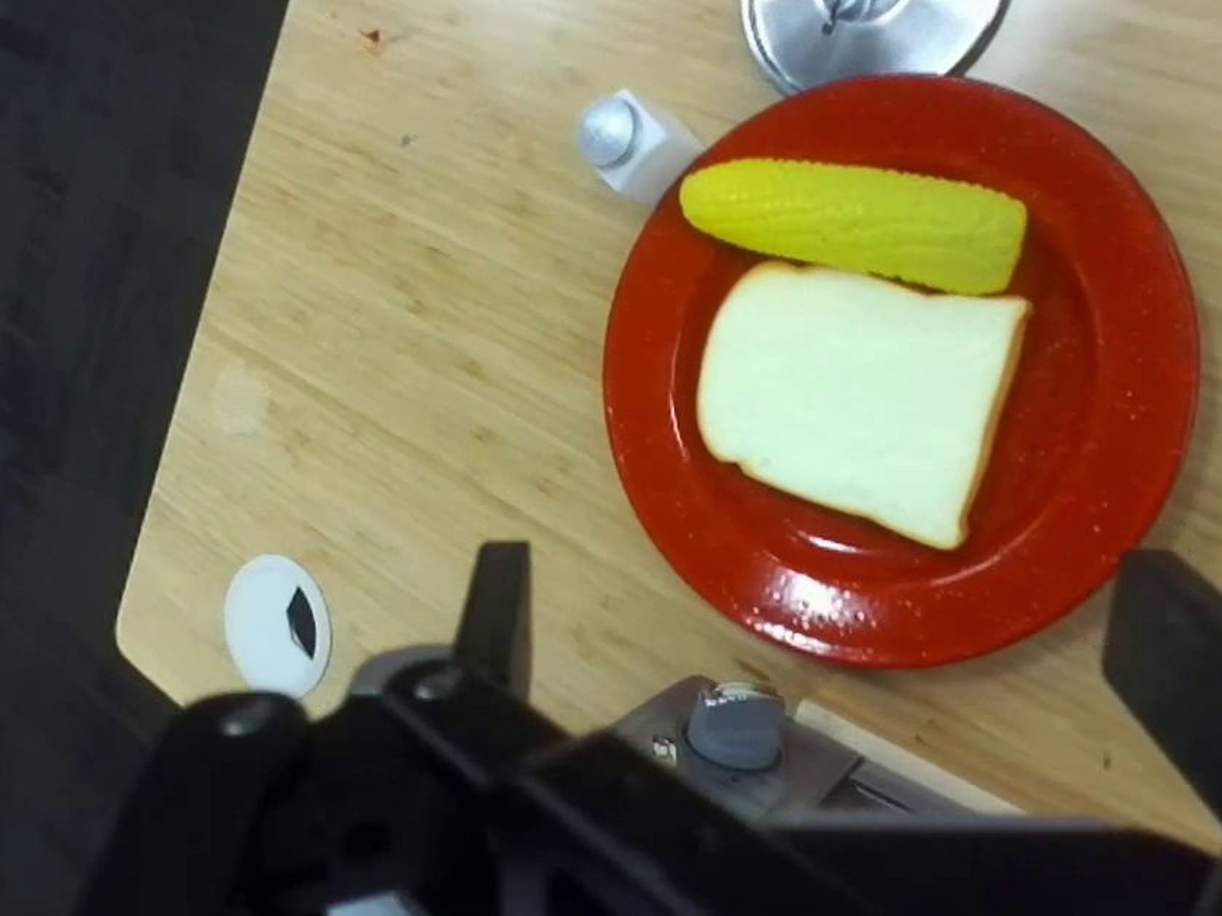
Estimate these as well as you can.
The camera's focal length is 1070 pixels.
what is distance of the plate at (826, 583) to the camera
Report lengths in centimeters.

48.5 centimeters

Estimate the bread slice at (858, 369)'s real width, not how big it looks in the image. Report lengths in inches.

5.3 inches

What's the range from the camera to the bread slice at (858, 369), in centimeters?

46.5 centimeters

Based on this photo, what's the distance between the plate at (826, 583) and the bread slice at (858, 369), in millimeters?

98 millimeters

